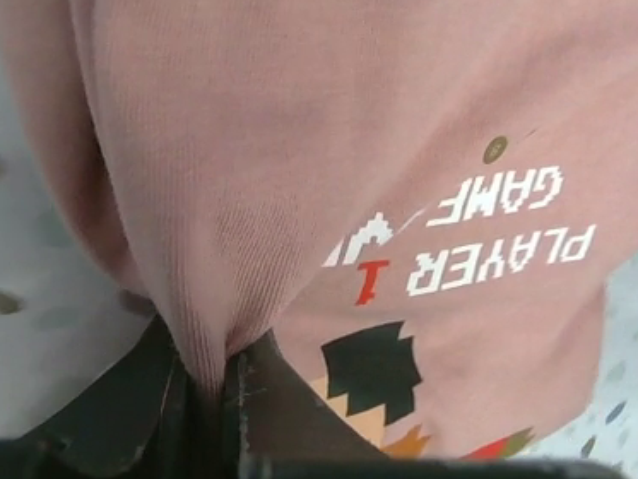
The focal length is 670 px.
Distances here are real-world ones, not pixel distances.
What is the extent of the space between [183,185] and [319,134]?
0.103ft

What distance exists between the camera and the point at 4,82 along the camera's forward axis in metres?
0.13

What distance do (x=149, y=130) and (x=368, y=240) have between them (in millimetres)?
71

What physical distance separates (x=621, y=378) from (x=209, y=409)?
0.34 m

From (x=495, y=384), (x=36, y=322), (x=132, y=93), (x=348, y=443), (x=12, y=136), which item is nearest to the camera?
(x=348, y=443)

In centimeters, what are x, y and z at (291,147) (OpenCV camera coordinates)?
(-0.5, -1.7, 12.6)

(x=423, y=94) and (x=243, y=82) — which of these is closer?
(x=243, y=82)

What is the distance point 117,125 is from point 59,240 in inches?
2.19

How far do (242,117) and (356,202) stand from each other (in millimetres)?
30

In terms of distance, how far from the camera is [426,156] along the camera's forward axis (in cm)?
16.8

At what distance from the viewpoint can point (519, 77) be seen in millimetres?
177

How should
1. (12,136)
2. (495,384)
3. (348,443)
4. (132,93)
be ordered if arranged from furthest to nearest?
(495,384) > (12,136) > (132,93) > (348,443)

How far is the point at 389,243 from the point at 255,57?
0.07m

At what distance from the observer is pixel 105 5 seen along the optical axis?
10.7 centimetres

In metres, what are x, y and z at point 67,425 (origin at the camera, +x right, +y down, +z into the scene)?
(-0.030, 0.022, 0.077)

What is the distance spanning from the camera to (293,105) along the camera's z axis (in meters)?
0.13

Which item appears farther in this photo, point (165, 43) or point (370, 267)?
point (370, 267)

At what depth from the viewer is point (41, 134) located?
119mm

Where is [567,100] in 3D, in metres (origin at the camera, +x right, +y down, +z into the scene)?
(0.068, -0.039, 0.189)

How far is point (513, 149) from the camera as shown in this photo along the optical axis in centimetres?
18.7

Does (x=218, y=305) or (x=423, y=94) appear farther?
(x=423, y=94)

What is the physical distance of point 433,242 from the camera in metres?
0.18

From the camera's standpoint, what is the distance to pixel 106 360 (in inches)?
7.00
